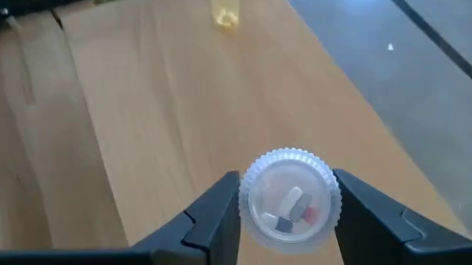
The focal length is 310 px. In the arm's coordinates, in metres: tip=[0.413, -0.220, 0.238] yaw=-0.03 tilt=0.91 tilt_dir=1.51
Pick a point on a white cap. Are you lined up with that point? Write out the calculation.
White cap: at (288, 188)
Where the gripper would land if lowered vertically: (288, 183)
Offset right in the image ≈ -0.002 m
Offset up in the image ≈ -0.008 m
Image right, in the arm's axes = (cos(yaw), sin(yaw)) = (cos(-0.03), sin(-0.03)) = (1.000, -0.030)
Image up, in the arm's axes = (-sin(yaw), cos(yaw)) = (0.030, 1.000)
Move = offset right × image right + offset up × image up = -0.002 × (1.000, -0.030) + (-0.008) × (0.030, 1.000) = (-0.002, -0.008) m
New position = tip + move = (0.413, -0.220) + (-0.002, -0.008) = (0.411, -0.228) m
Length of the move = √((-0.002)² + (-0.008)²) = 0.008 m
Lined up (within 0.02 m)? 0.008 < 0.02, so yes
